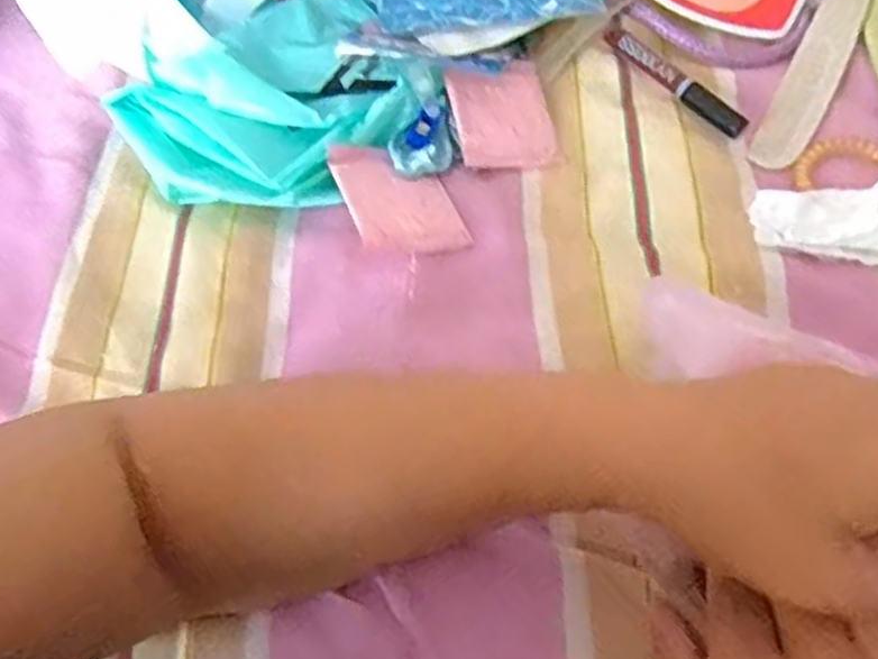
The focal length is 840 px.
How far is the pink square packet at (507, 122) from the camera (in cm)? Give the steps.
Edges: (451, 115), (550, 115)
Actual size ≈ 5.4 cm
Apparent size = 550 - 451 = 99 px
Distance from the camera = focal length × actual size / apparent size = 840 × 5.4 / 99 = 45.8 cm
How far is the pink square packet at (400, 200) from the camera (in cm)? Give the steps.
Edges: (329, 150), (470, 245)
Actual size ≈ 8.6 cm
Apparent size = √((470 - 329)² + (245 - 150)²) = 170 px
Distance from the camera = focal length × actual size / apparent size = 840 × 8.6 / 170 = 42.5 cm
